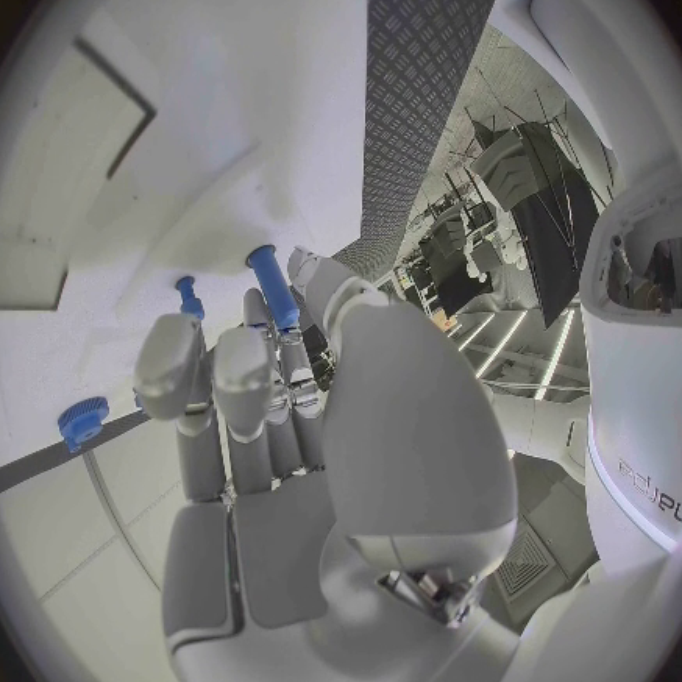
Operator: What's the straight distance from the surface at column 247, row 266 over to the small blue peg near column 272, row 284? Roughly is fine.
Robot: About 28 mm apart.
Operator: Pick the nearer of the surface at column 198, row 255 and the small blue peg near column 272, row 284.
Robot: I'd say the surface at column 198, row 255.
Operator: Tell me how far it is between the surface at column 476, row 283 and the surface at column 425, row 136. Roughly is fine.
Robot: Just about 3042 mm.
